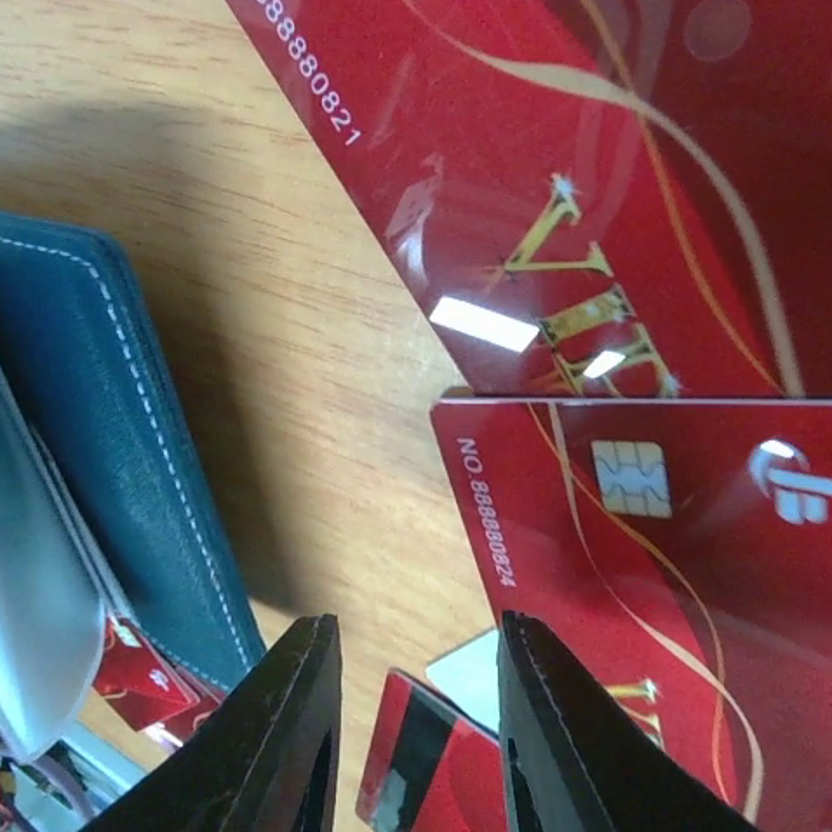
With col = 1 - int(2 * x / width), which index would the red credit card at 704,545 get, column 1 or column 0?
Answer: Column 0.
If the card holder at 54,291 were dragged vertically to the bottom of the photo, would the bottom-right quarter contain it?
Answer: No.
